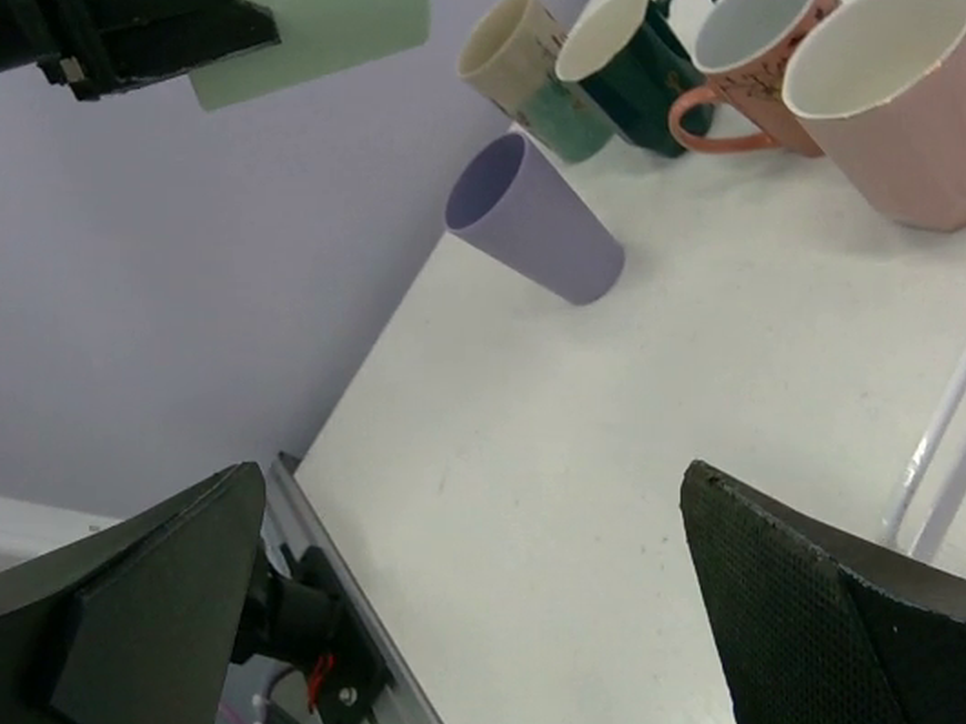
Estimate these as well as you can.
Measured along the approach axis, the fingertips are short of the dish rack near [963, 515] by 7 centimetres.
With respect to the fingers, the dish rack is located on the right.
The lateral correction needed for the dark green mug near [624, 55] is to the right.
With the gripper as reference, the salmon mug near [886, 60] sits to the right.
In the gripper's forward direction, the gap from the tips to the dark green mug near [624, 55] measures 41 centimetres.
